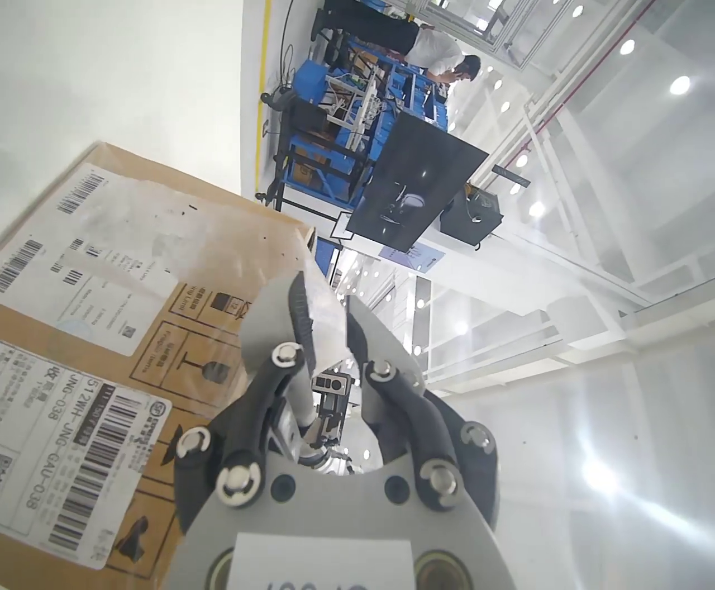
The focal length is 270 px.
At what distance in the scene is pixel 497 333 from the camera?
213.81 inches

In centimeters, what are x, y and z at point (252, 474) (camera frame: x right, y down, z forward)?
(-2.1, 4.1, 6.1)

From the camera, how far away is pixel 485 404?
18.781ft

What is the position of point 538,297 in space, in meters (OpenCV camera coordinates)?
(3.328, -0.044, 4.416)

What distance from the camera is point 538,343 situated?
17.074ft

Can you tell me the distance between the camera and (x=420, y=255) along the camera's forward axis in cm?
403.6

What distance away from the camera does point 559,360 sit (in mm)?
5285

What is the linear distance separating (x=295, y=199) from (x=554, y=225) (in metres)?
4.79

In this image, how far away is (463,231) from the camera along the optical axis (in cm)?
377.1

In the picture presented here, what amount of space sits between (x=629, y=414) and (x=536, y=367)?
1.64m

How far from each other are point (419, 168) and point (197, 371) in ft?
8.85

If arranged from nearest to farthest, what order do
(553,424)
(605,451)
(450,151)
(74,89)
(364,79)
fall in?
1. (74,89)
2. (450,151)
3. (364,79)
4. (605,451)
5. (553,424)

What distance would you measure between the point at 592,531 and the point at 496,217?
4.93m

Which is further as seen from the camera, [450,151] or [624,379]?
[624,379]

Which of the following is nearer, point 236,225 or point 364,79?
point 236,225

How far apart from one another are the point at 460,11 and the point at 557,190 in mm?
3921

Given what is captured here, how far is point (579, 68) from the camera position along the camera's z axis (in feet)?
14.66

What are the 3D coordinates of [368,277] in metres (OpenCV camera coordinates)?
(0.662, -0.550, 6.519)

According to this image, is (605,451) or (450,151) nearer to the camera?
(450,151)

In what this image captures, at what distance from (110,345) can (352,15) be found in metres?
3.68

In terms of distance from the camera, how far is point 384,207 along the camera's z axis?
112.98 inches

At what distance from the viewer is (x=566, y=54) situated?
4565 mm

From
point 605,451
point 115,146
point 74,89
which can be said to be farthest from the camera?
point 605,451
